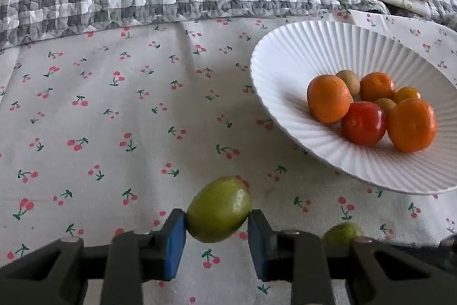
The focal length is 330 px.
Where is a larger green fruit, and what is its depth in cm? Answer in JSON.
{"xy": [219, 215], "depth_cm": 14.0}
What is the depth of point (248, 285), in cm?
17.7
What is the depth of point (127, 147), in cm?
24.0
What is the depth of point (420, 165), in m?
0.217
